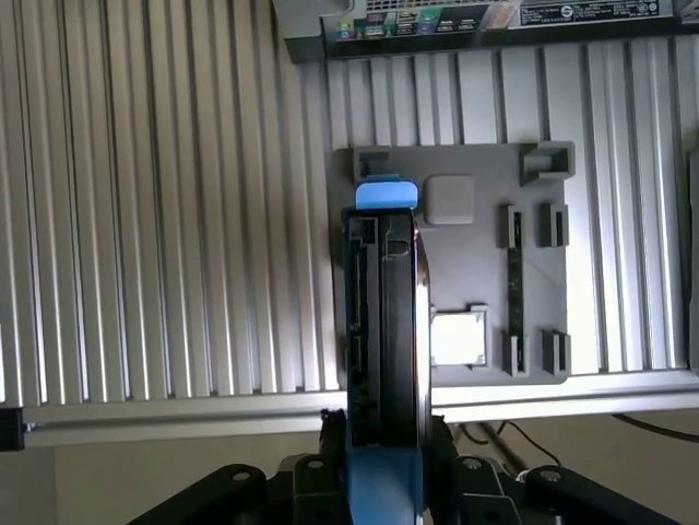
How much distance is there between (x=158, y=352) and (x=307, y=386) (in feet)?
0.460

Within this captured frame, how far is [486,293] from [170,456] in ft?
3.908

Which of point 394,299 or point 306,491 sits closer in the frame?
point 306,491

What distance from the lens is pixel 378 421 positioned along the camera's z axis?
0.374 ft

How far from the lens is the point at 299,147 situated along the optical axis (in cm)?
38.6

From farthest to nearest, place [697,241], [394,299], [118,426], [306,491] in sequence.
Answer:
[118,426]
[697,241]
[394,299]
[306,491]

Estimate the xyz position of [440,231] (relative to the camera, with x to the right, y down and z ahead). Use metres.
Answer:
(0.081, -0.032, 0.378)

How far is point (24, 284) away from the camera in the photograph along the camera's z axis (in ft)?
1.294

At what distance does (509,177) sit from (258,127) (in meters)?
0.228

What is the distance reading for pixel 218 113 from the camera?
1.273 ft

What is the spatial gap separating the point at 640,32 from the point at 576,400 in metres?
0.326

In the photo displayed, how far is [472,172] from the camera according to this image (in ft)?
1.238

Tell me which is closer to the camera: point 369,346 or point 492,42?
point 369,346

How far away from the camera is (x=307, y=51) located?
35.6 centimetres

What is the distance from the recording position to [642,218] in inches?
14.89

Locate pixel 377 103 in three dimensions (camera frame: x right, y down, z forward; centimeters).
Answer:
(2.6, -14.7, 38.3)

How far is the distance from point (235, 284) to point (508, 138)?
277 mm

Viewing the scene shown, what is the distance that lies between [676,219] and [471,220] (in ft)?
0.850

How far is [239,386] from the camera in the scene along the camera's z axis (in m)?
0.392

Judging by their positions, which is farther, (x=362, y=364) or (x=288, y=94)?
(x=288, y=94)

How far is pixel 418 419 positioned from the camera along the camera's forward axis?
0.370 ft

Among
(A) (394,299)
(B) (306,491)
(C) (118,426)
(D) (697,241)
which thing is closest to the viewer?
(B) (306,491)

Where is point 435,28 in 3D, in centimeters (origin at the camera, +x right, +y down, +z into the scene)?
(7.2, -19.8, 35.5)
